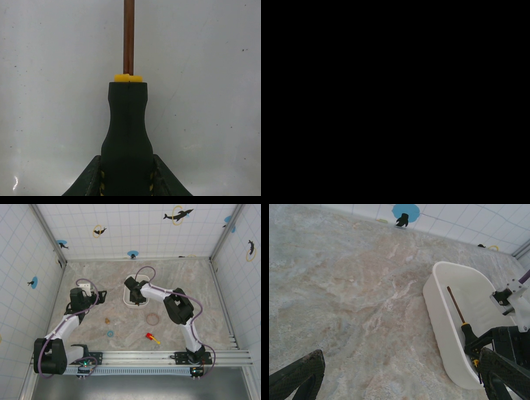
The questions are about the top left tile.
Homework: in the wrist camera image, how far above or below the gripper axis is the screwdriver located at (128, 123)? Go 3.2 cm up.
